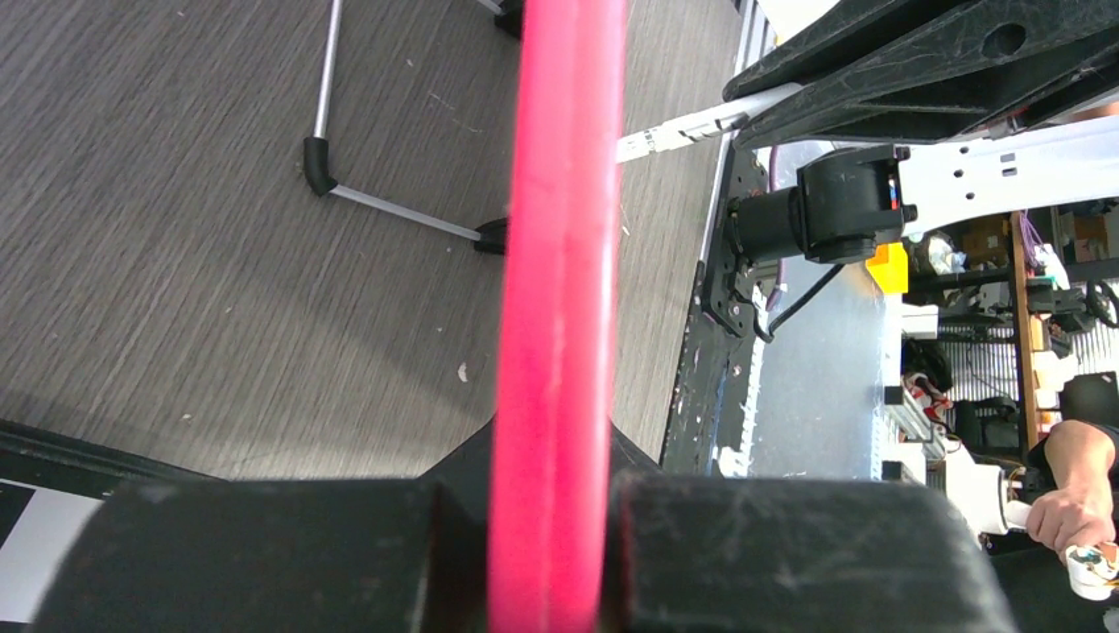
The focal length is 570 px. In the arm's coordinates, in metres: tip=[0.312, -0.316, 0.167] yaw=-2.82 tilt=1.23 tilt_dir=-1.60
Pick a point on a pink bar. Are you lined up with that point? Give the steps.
Pink bar: at (557, 442)
Spot straight below the gripper: (321, 411)
Gap right in the picture ≈ -0.071 m (as if seen from straight overhead; perspective puts the point's pixel right of the landing spot)
Gap up in the picture ≈ -0.014 m
Picture right, in the arm's axes = (cos(yaw), sin(yaw)) = (cos(-2.82), sin(-2.82)) = (-0.949, -0.316)
Picture up, in the arm's axes = (-sin(yaw), cos(yaw)) = (0.316, -0.949)
Move = gap right · picture right + gap up · picture up = -0.071 · (-0.949, -0.316) + (-0.014) · (0.316, -0.949) = (0.063, 0.036) m
Goal = tip + move = (0.312, -0.316) + (0.063, 0.036) = (0.375, -0.280) m
Distance to move = √(0.063² + 0.036²) = 0.073 m
Lined up (within 0.02 m)? 0.073 ≥ 0.02, so no
